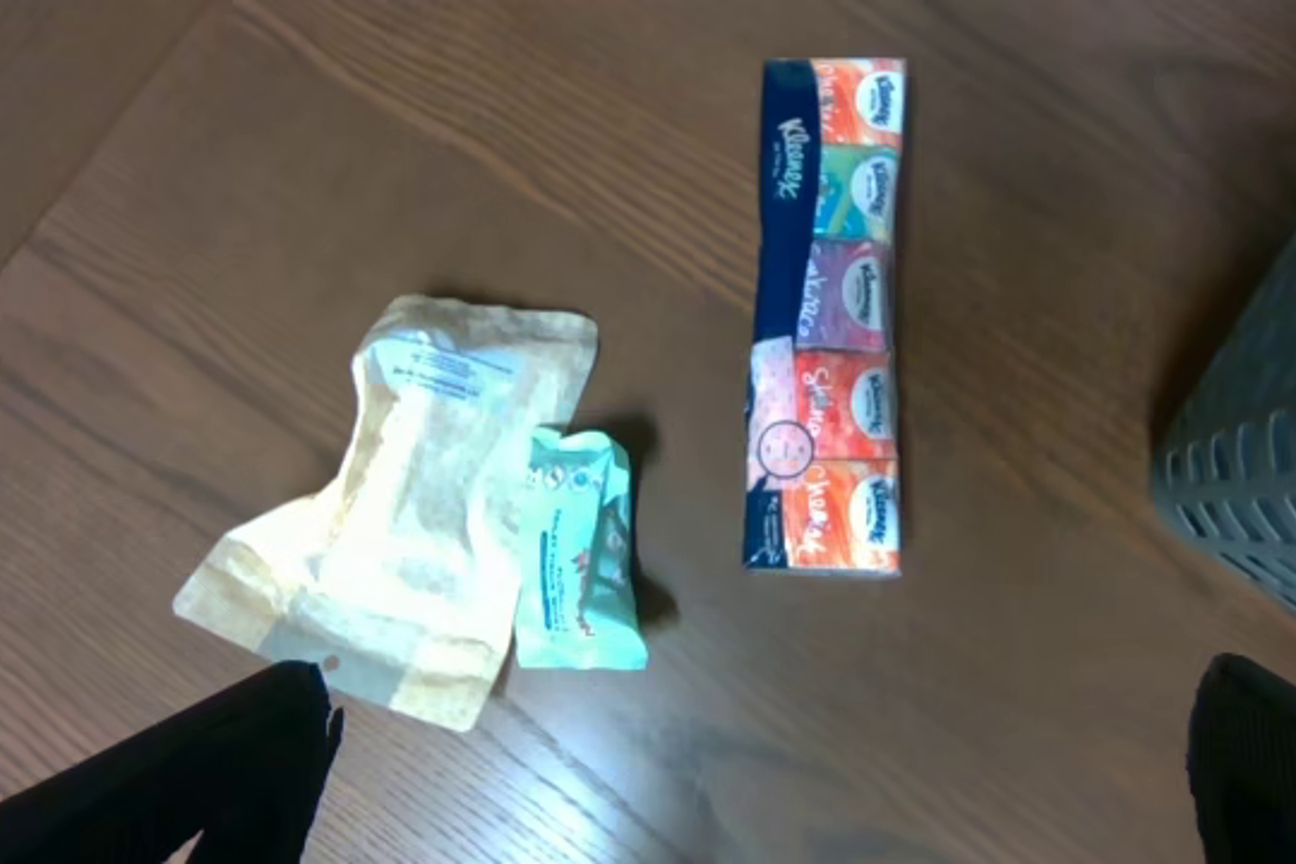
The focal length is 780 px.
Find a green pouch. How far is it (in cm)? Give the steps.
Pixel: (579, 627)
Opposite edges: (582, 433), (582, 668)
Size in pixels = 668 - 433 = 235 px
Actual size ~ 11.9 cm
Distance = focal length * actual size / size in pixels = 780 * 11.9 / 235 = 39.5 cm
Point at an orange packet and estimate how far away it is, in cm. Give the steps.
Pixel: (841, 505)
Opposite edges: (783, 518), (898, 518)
Size in pixels = 898 - 783 = 115 px
Actual size ~ 5.4 cm
Distance = focal length * actual size / size in pixels = 780 * 5.4 / 115 = 36.6 cm
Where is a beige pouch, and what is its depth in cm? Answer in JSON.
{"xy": [361, 584], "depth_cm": 40.2}
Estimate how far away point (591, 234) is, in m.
0.459
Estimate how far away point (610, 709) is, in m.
0.417
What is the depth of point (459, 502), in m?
0.415
